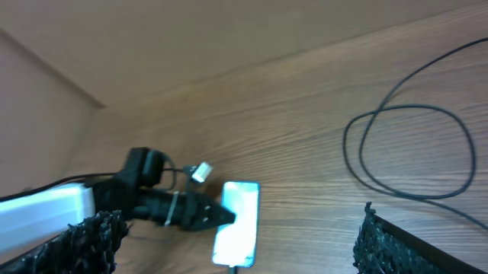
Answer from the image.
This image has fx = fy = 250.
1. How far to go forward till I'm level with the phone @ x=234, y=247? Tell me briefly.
The axial distance from the jaws to the phone @ x=234, y=247 is 26.7 cm.
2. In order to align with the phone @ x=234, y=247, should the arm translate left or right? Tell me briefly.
To reach the phone @ x=234, y=247, the hand has to go left.
